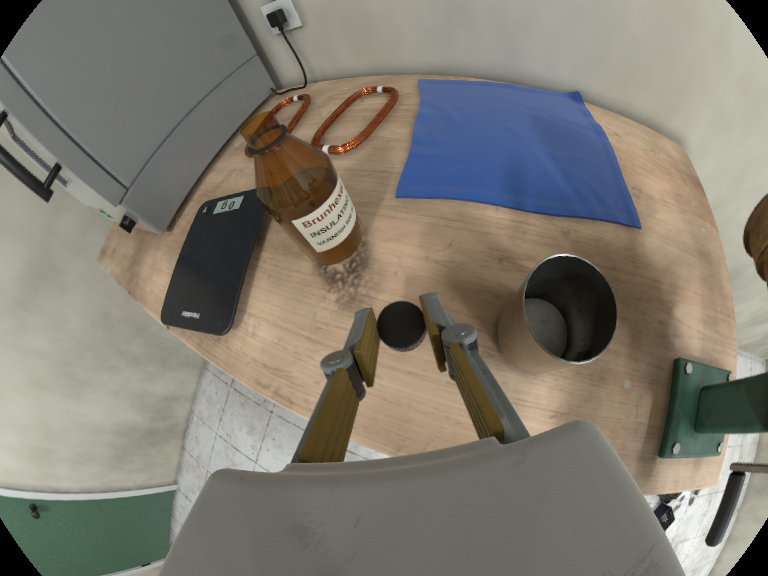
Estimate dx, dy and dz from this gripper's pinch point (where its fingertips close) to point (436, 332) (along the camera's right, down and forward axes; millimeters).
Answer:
(15, -4, -42)

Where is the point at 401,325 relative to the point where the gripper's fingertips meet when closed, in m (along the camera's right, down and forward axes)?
(0.001, -0.001, 0.009)

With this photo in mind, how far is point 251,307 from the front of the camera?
0.30 meters

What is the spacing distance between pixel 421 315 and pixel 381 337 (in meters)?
0.03

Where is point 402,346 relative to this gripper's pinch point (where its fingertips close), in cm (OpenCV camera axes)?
(0.2, 1.3, 0.3)

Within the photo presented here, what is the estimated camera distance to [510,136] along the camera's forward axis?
312 mm

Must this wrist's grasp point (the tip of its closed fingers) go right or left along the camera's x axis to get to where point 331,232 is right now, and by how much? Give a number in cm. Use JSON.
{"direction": "left", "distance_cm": 5.8}

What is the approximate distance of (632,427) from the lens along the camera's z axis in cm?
15.9

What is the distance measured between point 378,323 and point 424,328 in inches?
1.24

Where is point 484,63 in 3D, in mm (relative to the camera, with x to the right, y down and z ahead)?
(191, -427, 362)

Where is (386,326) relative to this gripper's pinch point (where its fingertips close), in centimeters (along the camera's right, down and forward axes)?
(-0.9, 0.0, 1.1)

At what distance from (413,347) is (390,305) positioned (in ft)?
0.11

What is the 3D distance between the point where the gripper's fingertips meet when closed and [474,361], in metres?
0.08

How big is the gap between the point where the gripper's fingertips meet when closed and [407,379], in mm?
84

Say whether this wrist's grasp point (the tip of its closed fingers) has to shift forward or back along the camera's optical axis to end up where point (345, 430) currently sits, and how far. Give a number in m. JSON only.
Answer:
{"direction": "back", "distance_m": 0.066}

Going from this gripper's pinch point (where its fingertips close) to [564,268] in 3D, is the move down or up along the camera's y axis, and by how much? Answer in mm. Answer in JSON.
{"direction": "up", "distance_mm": 41}

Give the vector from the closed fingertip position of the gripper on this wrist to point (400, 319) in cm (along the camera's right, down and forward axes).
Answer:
(0.1, -0.4, 1.1)

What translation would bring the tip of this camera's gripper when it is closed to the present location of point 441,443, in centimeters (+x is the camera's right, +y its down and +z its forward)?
(4.0, 10.9, 3.4)

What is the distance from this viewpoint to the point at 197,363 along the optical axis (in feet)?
4.04

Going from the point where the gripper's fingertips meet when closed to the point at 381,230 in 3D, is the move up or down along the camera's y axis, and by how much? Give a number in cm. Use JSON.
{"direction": "up", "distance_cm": 9.0}
